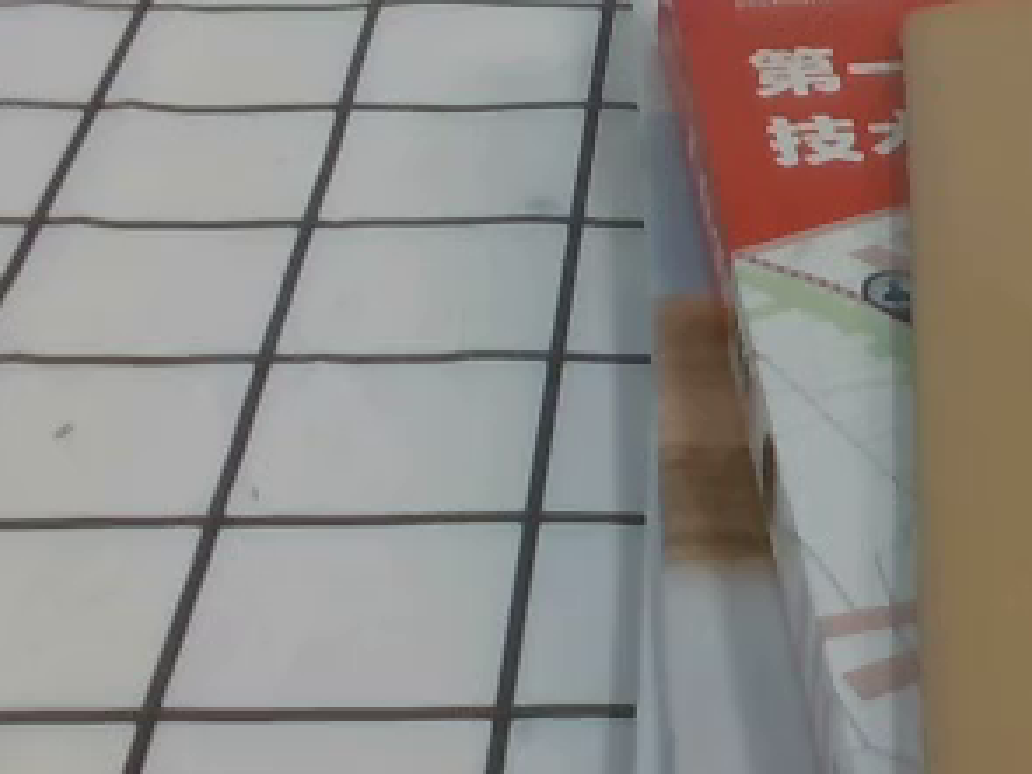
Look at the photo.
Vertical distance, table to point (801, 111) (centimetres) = 2.5
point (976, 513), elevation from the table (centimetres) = 3.3
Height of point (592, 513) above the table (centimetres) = 0.0
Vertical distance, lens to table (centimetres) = 22.0
